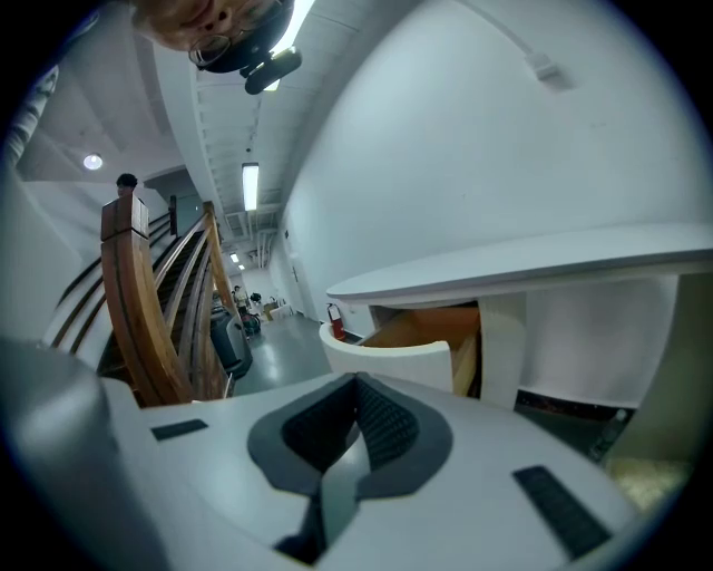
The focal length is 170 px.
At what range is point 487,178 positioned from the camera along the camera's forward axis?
479mm

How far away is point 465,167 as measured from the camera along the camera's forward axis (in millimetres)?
528

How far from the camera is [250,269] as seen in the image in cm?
405.7

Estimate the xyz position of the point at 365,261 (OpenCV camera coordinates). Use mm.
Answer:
(56, -195, 1260)

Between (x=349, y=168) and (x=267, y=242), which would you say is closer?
(x=349, y=168)

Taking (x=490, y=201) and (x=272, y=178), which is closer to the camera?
(x=490, y=201)

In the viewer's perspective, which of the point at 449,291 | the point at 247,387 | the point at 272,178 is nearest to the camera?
the point at 449,291

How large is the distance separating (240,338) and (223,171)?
2210 mm

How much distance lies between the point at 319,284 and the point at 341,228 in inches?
40.84

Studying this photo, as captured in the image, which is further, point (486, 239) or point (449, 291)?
point (486, 239)

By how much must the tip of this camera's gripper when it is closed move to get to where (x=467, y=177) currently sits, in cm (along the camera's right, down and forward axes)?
(44.6, -49.5, 43.2)

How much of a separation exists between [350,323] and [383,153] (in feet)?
5.01

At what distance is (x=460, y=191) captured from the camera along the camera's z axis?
582mm

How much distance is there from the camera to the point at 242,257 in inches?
147.18

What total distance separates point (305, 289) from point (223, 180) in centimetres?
217.6

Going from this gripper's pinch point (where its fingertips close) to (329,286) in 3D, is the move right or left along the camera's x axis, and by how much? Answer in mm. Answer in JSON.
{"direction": "left", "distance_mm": 342}

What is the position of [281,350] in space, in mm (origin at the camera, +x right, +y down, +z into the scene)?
(-1029, 846, 2050)

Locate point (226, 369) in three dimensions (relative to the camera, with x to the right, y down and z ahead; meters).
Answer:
(-1.335, 0.835, 1.345)

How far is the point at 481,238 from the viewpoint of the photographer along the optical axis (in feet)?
1.89

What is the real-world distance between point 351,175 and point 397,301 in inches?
48.12

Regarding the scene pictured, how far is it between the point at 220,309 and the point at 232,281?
2.77 metres

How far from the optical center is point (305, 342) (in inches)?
83.95

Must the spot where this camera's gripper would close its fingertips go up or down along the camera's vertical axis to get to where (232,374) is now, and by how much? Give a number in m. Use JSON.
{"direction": "down", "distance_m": 0.830}

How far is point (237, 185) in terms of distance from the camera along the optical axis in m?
2.05

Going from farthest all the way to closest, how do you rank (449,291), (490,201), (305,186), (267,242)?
(267,242), (305,186), (490,201), (449,291)

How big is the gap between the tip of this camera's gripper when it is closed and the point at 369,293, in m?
0.13

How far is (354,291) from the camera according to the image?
0.25 meters
